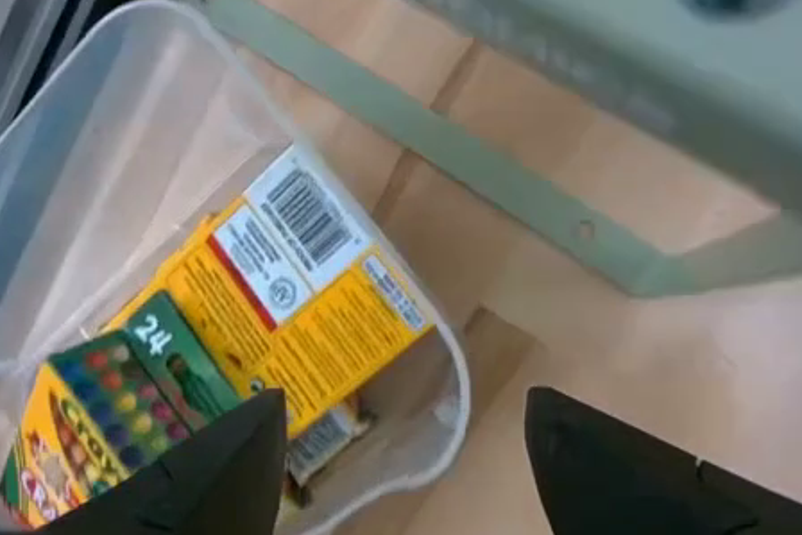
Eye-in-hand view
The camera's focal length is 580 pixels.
Query: What is the lateral distance, with direction, from the gripper tips to the printed cardboard crayon box at pixel [298, 312]? No need to be exact. Tell me briefly.
Result: 29 mm left, approximately.
Query: After going 30 mm forward, am I still short of the printed cardboard crayon box at pixel [298, 312]?
Result: Yes.
